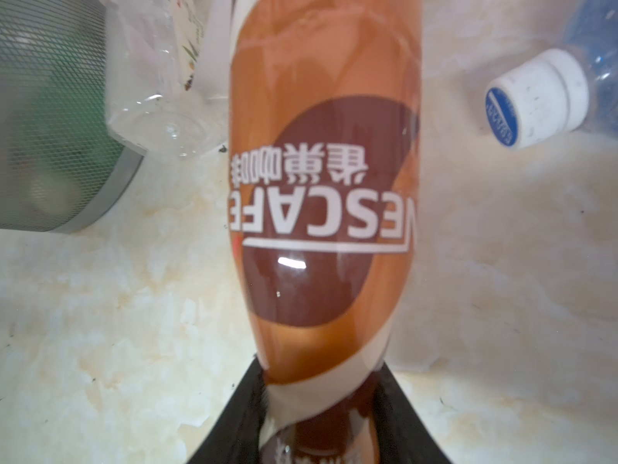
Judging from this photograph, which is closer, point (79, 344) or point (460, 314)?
point (460, 314)

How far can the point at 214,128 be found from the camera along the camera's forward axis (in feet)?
0.631

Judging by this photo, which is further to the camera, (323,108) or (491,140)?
(491,140)

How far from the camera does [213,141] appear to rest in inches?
8.11

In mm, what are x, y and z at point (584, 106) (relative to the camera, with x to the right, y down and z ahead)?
(100, -42, 88)

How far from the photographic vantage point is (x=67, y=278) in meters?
0.261

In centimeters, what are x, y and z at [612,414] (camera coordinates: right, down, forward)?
(12.4, 6.9, 10.5)

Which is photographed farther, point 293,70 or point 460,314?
point 460,314

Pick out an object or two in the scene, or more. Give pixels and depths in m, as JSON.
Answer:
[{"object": "nescafe bottle", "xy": [319, 202], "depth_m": 0.055}]

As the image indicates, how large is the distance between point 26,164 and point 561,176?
0.330 m

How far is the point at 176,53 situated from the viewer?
0.558 feet

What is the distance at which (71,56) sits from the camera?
187 mm

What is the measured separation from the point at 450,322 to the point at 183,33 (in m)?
0.245

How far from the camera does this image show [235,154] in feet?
0.213

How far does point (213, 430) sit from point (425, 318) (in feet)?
0.368

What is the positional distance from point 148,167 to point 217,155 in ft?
0.256

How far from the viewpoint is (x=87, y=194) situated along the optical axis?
0.754ft

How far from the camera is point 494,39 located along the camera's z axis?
0.461ft
